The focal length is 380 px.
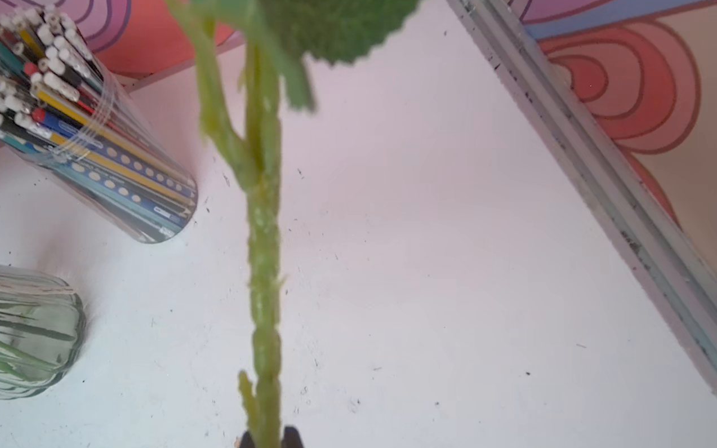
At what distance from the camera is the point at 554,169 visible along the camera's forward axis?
0.361 m

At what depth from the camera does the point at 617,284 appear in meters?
0.324

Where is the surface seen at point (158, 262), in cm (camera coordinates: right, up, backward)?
(-19.3, -3.4, -33.2)

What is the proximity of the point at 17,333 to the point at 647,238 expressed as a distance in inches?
20.19

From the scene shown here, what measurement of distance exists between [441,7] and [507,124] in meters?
0.155

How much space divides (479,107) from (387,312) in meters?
0.203

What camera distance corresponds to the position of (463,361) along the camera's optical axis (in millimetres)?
300

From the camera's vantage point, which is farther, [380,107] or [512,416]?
[380,107]

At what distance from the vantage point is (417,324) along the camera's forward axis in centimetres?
30.9

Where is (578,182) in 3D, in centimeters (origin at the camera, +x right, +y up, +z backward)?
(18.1, 3.3, -37.5)

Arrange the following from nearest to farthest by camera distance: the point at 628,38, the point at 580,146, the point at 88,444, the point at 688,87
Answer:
the point at 88,444, the point at 688,87, the point at 628,38, the point at 580,146

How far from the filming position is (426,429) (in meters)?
0.282

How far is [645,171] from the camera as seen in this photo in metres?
0.395

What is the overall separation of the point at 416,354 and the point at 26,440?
0.341m

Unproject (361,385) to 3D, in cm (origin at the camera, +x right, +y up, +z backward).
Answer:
(-0.1, -11.5, -29.3)

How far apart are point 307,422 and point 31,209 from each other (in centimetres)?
37.1

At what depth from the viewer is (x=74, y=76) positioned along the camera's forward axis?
0.648 ft

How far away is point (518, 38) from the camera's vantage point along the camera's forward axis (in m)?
0.460

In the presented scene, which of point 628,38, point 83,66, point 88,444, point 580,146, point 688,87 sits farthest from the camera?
point 580,146

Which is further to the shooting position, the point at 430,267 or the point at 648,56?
the point at 648,56

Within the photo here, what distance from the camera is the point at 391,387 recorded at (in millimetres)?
292

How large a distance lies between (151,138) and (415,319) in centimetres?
25.3

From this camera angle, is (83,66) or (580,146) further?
(580,146)
